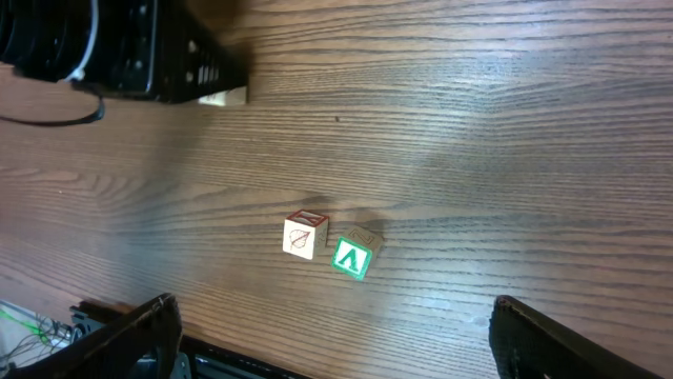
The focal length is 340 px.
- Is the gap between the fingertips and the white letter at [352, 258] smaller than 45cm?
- Yes.
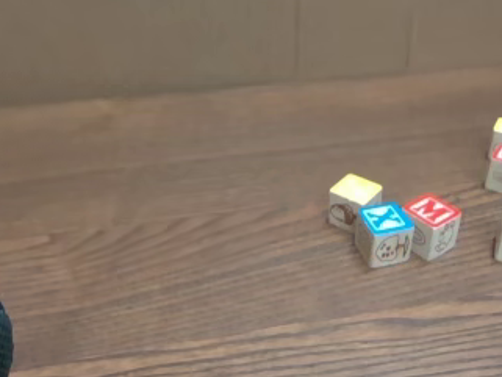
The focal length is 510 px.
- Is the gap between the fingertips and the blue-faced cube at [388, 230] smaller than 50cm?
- Yes.
